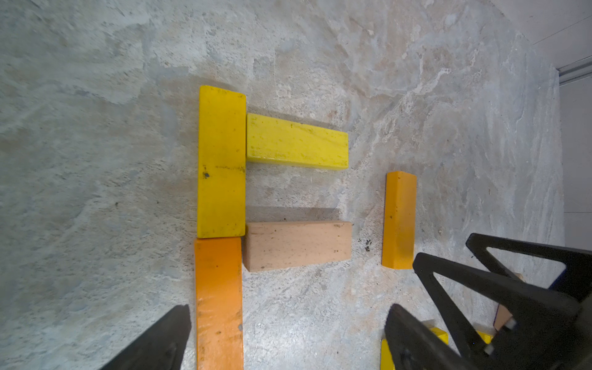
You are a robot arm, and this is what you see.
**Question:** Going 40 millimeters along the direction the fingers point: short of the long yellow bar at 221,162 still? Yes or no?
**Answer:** Yes.

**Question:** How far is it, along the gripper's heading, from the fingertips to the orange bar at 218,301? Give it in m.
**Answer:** Roughly 0.024 meters.

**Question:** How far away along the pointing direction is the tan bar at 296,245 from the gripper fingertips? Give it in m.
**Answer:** Roughly 0.055 meters.

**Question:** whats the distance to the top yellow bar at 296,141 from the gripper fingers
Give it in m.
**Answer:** Roughly 0.104 meters.

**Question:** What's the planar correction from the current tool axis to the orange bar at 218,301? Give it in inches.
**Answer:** 1.7 inches left, then 1.0 inches down.

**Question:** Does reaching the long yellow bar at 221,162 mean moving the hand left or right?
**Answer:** Left.

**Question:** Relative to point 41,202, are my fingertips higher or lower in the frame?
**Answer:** Lower.

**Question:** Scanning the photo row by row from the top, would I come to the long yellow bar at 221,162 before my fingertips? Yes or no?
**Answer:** Yes.

